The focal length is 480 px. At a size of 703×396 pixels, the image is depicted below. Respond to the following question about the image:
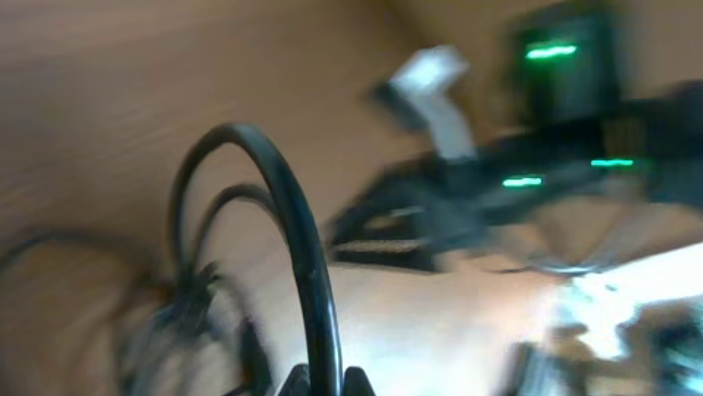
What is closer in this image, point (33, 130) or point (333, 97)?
point (33, 130)

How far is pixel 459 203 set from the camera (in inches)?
11.64

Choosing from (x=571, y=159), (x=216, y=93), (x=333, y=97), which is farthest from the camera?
(x=333, y=97)

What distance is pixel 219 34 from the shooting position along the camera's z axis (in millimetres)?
536

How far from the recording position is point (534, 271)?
2.746 feet

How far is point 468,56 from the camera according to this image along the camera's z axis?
3.048ft

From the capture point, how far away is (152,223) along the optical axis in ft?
1.247

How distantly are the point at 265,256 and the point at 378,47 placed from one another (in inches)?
18.25

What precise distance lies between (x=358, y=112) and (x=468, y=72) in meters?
0.376

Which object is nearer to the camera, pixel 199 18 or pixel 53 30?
pixel 53 30

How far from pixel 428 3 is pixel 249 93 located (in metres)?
0.542

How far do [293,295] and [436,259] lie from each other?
19.1 centimetres

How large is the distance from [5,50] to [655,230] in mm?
1001

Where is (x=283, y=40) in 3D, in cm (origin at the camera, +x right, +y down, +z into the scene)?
(-8.7, -19.9, 61.2)

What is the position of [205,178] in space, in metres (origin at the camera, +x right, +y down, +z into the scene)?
(-0.134, -0.017, 0.435)

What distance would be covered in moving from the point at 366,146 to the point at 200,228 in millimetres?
289

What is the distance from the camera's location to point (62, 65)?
0.388 m

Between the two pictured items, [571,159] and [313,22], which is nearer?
[571,159]

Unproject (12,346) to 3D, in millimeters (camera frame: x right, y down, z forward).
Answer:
(-209, 91, 280)

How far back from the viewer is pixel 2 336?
27.9cm

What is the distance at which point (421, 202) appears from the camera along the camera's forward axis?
0.954 feet

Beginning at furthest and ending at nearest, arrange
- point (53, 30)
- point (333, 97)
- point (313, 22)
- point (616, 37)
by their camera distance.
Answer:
point (313, 22) → point (333, 97) → point (53, 30) → point (616, 37)

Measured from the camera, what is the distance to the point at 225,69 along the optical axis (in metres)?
0.517
